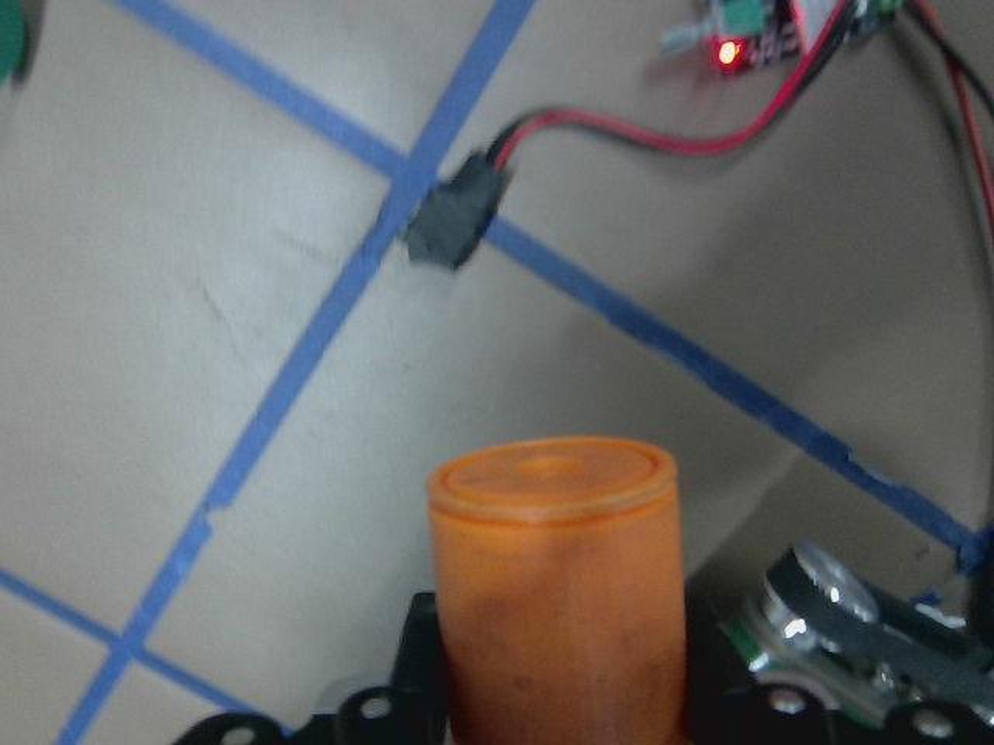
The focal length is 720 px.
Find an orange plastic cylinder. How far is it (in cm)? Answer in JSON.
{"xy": [556, 531], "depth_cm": 11.7}
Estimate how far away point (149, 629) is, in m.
0.305
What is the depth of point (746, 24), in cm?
20.0
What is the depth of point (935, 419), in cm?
24.6
